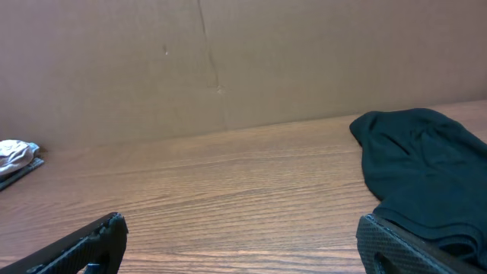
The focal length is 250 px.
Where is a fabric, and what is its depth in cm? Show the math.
Position in the image: (17, 151)
Edge pixels: (19, 141), (19, 168)
Size in pixels = 168 - 141 = 27 px
Real size ≈ 6.8 cm
Depth = focal length * real size / size in pixels = 250 * 6.8 / 27 = 63.0 cm
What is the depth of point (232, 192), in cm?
41.6
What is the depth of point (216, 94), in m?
0.608
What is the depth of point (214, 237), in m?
0.335
